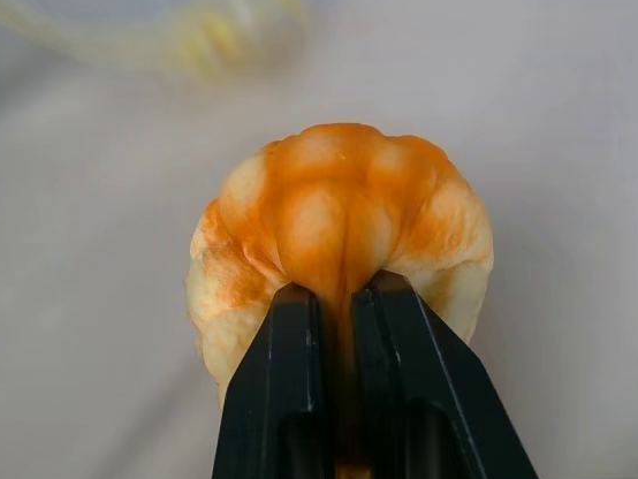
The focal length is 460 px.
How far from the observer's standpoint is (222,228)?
0.10 metres

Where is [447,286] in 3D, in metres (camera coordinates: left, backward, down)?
(-0.027, -0.097, 0.010)

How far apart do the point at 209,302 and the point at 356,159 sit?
0.04 m

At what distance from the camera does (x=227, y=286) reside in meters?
0.10

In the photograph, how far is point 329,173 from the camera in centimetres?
8.9

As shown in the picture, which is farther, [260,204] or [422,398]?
[260,204]

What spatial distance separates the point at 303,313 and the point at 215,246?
0.03m

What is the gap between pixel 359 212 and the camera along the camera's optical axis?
0.09m

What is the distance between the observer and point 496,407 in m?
0.06

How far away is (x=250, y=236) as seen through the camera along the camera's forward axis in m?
0.10

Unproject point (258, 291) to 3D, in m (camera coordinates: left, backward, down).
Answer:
(0.013, -0.095, 0.011)

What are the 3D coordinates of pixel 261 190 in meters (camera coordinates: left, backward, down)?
(0.012, -0.095, -0.010)

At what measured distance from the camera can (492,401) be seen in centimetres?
6.2

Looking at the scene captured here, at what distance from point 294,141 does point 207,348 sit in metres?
0.05

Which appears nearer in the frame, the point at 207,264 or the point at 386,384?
the point at 386,384

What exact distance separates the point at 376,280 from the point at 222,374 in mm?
39

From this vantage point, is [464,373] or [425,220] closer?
[464,373]

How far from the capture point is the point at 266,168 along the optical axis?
0.10m

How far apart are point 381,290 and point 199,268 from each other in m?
0.04

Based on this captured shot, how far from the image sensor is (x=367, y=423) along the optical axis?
0.211 ft
